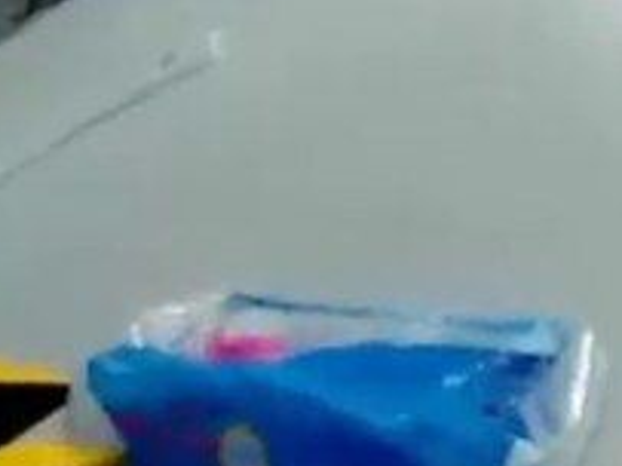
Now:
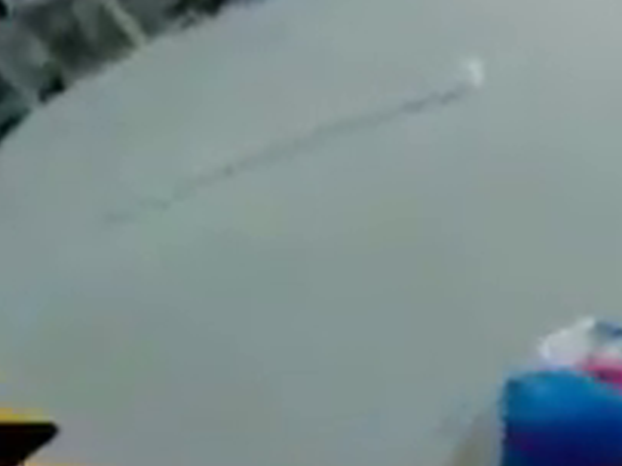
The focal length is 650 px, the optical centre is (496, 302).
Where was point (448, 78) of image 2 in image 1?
[195, 52]
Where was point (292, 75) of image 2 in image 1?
[74, 72]
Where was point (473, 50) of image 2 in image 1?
[226, 20]
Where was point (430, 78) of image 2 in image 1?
[180, 55]
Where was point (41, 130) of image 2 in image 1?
out of view
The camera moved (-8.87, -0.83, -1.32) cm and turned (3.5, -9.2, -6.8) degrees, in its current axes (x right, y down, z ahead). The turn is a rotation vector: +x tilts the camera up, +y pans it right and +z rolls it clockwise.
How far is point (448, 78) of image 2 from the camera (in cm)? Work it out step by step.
Match in image 1: (195, 52)
Lens distortion: too large to triangulate
Depth by eye ≈ 44.3 cm
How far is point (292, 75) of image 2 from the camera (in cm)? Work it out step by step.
Match in image 1: (74, 72)
Lens distortion: too large to triangulate
Depth by eye ≈ 54.3 cm
